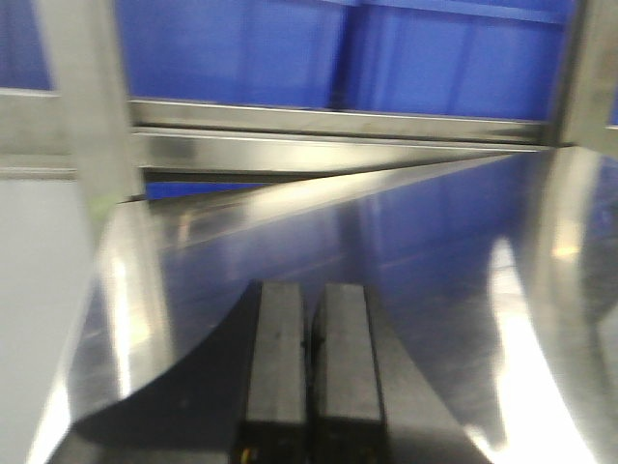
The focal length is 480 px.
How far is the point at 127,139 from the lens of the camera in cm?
54.1

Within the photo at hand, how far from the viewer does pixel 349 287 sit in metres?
0.108

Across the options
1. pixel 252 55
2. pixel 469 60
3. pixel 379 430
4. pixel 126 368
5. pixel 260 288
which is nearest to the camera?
pixel 379 430

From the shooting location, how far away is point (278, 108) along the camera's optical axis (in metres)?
0.600

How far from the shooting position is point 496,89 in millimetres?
682

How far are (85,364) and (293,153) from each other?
0.374 m

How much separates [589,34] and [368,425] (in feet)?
2.344

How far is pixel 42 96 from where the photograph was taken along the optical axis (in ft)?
1.725

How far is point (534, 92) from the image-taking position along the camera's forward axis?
675 millimetres

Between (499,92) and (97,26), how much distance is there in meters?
0.528

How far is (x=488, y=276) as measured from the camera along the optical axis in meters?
0.399

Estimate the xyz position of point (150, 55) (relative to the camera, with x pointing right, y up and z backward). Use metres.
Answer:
(-0.187, 0.196, -0.602)

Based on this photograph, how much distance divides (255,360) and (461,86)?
681 mm

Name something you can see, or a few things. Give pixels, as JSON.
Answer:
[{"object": "mirror-like steel tabletop", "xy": [435, 251]}]

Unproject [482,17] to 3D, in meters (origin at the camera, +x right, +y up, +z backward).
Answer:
(0.256, 0.270, -0.670)

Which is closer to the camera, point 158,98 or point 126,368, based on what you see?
point 126,368

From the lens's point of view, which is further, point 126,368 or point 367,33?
point 367,33

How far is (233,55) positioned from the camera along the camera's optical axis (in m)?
0.618
